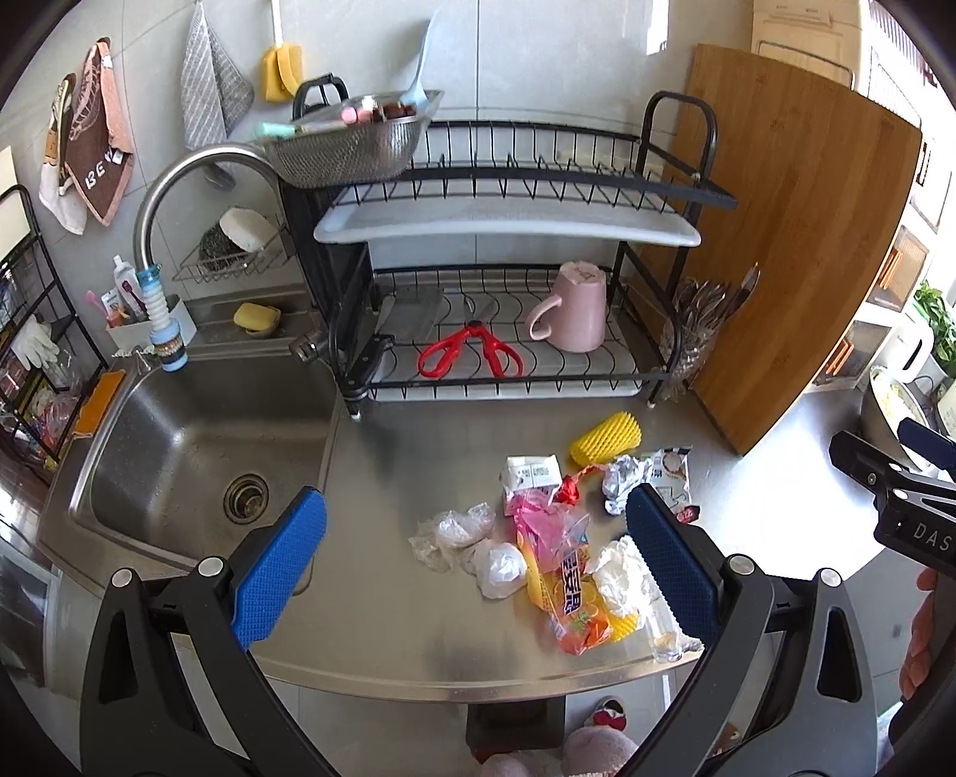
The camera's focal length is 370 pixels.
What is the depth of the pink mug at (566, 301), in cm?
49.8
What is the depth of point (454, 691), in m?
0.25
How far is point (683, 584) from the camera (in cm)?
7.1
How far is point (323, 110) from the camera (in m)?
0.27
